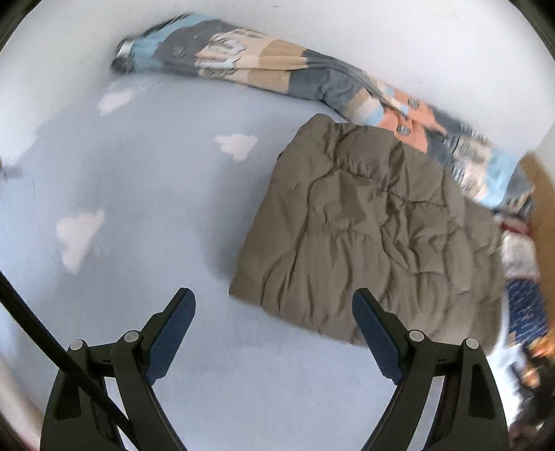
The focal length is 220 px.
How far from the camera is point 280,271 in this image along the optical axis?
17.6 cm

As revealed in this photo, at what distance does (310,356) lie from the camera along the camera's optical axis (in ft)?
0.649

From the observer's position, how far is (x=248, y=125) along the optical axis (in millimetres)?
407

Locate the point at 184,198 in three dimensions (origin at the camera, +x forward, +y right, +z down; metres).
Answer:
(0.276, -0.125, -0.037)

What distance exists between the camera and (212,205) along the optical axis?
281 mm

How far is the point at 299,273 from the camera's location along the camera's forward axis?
6.87 inches

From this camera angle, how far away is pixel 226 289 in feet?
0.726

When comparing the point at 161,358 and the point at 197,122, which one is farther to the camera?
the point at 197,122

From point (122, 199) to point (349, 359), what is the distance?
35.4cm

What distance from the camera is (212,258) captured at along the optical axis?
0.789ft

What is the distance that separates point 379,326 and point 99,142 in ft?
1.560

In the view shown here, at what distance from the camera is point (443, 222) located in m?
0.225

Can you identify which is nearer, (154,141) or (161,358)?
(161,358)

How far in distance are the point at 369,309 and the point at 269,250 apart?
0.349 feet

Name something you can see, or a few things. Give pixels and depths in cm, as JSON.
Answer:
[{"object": "patchwork blanket", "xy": [262, 67], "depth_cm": 47.3}, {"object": "brown quilted puffer jacket", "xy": [375, 234], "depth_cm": 20.4}, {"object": "light blue bed sheet", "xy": [140, 220], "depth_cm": 24.0}]

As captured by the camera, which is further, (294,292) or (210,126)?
(210,126)

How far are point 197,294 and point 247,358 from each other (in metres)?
0.084

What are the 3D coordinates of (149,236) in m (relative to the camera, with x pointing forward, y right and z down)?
(0.233, -0.155, 0.013)
